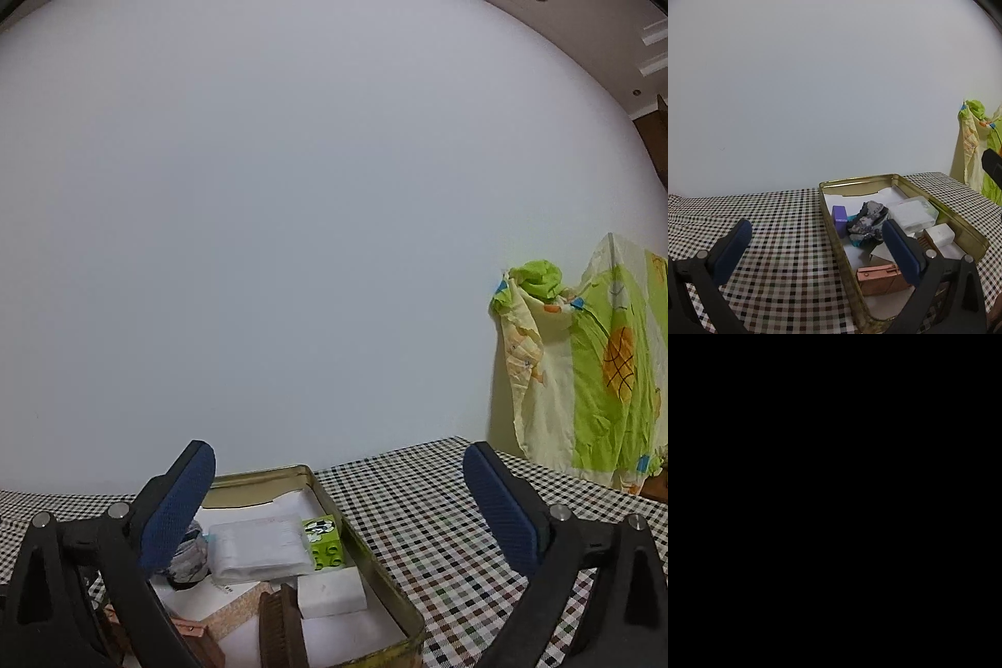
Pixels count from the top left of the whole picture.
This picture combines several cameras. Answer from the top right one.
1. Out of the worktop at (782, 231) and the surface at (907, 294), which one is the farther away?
the worktop at (782, 231)
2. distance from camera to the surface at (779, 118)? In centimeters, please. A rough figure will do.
32 cm
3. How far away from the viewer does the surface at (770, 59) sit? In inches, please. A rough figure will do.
11 in
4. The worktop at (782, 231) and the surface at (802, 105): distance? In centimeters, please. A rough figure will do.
26 cm
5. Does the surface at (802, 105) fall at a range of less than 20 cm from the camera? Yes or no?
no
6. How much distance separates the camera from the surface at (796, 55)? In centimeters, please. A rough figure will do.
28 cm
